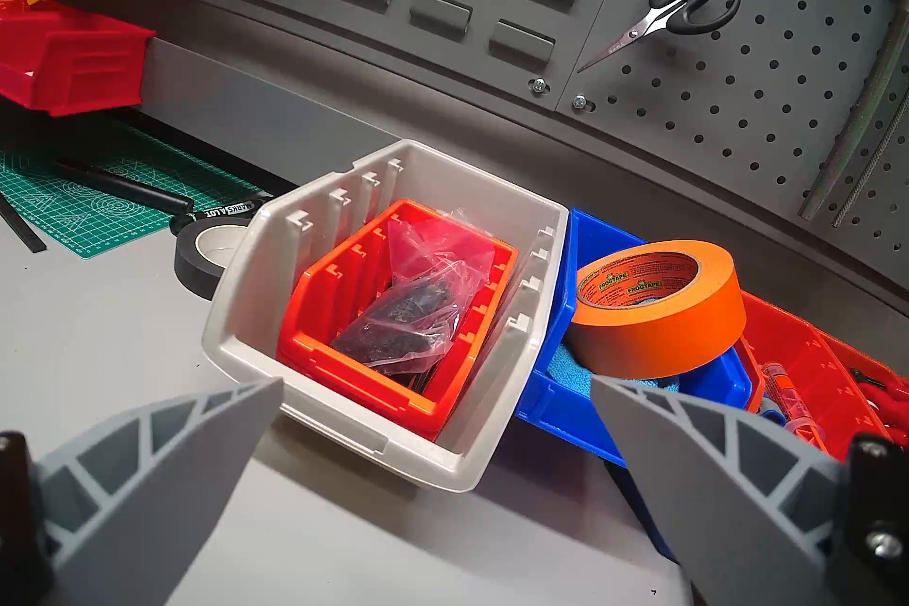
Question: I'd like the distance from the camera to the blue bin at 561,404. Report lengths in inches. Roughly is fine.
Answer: about 9 in

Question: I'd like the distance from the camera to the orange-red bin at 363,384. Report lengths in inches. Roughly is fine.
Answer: about 10 in

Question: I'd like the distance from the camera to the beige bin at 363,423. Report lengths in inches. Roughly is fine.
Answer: about 8 in

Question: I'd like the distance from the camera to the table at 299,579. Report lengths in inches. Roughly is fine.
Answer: about 8 in

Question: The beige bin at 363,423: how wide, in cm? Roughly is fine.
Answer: about 15 cm

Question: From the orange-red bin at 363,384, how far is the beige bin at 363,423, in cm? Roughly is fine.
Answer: about 4 cm

